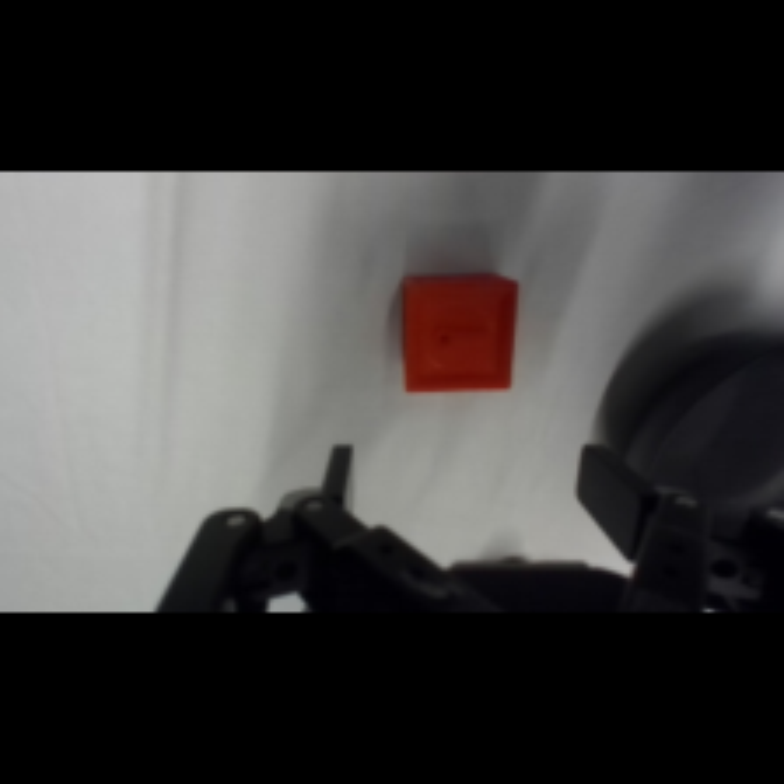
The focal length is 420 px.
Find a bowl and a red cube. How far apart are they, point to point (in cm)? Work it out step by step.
Bowl: at (691, 411), depth: about 26.9 cm
Red cube: at (460, 330), depth: about 21.3 cm
Difference in the image plane: about 16.1 cm
Depth difference = 26.9 - 21.3 = 5.6 cm
Distance = sqrt(difference in the image plane^2 + depth difference^2) = sqrt(16.1^2 + 5.6^2) = 17.0 cm
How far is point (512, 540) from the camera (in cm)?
31.0
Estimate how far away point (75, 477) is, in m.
0.30
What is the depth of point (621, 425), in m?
0.28
